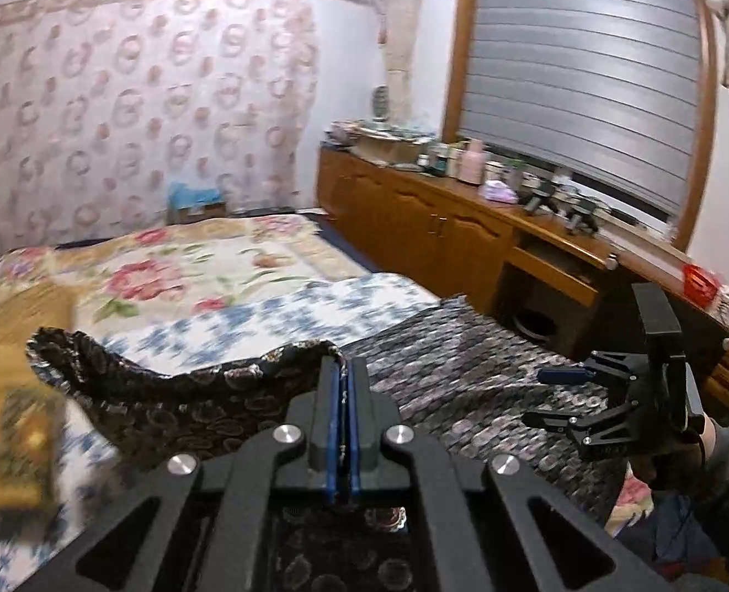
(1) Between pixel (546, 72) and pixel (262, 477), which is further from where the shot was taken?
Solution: Pixel (546, 72)
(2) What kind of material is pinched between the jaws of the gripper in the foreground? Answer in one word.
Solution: Fabric
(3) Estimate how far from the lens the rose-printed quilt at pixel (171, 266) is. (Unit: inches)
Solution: 39.5 inches
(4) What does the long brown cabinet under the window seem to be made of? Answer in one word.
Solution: Wood
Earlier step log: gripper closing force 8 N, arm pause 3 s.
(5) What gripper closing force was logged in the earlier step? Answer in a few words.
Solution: 8 N
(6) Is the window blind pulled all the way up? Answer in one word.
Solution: No
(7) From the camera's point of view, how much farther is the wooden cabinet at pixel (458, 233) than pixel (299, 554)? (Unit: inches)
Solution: 48.6 inches
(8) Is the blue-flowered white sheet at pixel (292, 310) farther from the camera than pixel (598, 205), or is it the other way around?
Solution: Pixel (598, 205)
